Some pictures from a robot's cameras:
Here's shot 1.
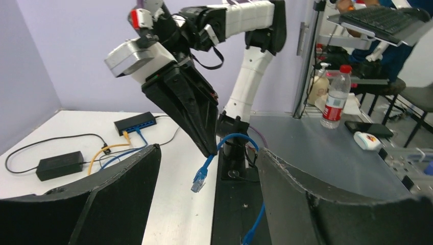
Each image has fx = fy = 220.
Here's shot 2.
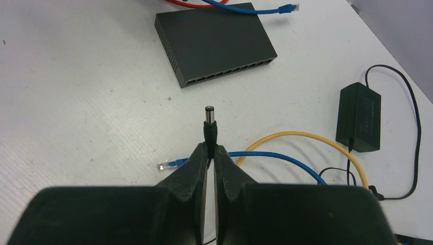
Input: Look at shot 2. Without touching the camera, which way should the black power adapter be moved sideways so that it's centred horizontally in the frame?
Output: Left.
